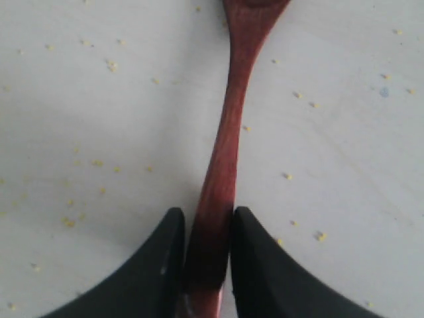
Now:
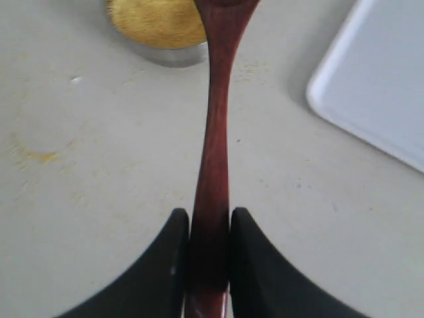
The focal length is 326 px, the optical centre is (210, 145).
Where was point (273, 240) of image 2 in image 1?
[337, 218]
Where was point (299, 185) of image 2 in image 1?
[377, 87]
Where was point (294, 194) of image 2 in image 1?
[370, 108]
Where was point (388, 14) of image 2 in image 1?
out of view
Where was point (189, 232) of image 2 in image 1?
on the gripper
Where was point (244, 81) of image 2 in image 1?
out of view
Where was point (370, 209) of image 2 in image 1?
out of view
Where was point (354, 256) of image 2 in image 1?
out of view
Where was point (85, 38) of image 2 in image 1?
out of view
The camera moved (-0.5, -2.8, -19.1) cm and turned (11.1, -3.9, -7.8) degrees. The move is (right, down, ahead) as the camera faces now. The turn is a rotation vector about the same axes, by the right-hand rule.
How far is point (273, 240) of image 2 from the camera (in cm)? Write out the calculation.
Match in image 1: (337, 218)
Lens distortion: small
Corrected for the turn = (337, 218) rotated by (-11.1, 3.9, 7.8) degrees = (357, 312)
Parallax in x = 357 - 273 = 84 px
Pixels from centre = 357 - 210 = 147 px
Depth = (focal length · move right - pixels from centre · move ahead) / parallax = (326 · (-0.5) - 147 · (-19.1)) / 84 = (-163 - (-2807.7)) / 84 = 2644.7 / 84 = 31.5 cm
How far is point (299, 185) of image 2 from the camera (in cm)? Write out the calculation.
Match in image 1: (377, 87)
Lens distortion: small
Corrected for the turn = (377, 87) rotated by (-11.1, 3.9, 7.8) degrees = (407, 175)
Parallax in x = 407 - 299 = 108 px
Pixels from centre = 407 - 210 = 197 px
Depth = (focal length · move right - pixels from centre · move ahead) / parallax = (326 · (-0.5) - 197 · (-19.1)) / 108 = (-163 - (-3762.7)) / 108 = 3599.7 / 108 = 33.3 cm
